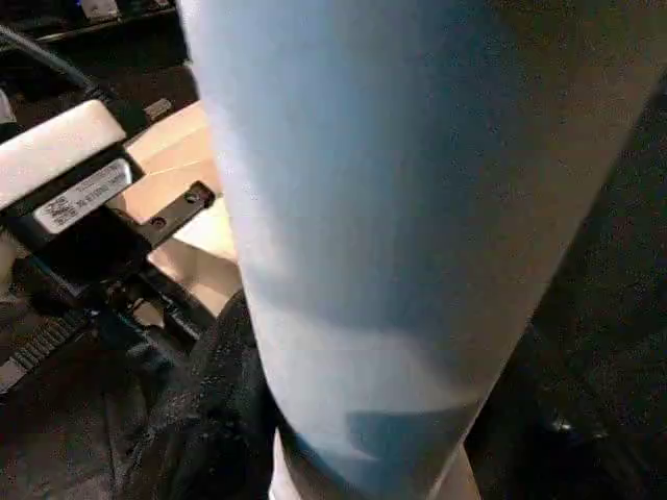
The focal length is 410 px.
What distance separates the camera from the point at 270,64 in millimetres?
38

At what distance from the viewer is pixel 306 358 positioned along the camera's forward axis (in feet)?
0.20

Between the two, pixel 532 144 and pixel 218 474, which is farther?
pixel 218 474

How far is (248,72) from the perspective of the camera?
0.04 metres

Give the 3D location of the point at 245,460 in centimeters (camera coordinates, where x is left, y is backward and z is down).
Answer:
(1.4, -6.6, 3.4)

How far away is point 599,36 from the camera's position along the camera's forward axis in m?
0.03

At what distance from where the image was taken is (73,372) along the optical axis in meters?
0.24

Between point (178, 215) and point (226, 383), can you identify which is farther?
point (178, 215)

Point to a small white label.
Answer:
[79,197]

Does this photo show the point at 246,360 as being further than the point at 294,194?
Yes

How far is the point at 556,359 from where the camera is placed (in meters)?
0.08

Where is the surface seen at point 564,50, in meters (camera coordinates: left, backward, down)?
(-0.020, -0.035, -0.017)

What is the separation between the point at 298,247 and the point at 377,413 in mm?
33

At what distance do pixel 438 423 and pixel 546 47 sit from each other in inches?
2.30

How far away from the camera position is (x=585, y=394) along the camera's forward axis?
0.07 meters

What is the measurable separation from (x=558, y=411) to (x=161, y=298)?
193mm

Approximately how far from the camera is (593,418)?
66 mm

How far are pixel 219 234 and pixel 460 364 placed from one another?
24.1cm
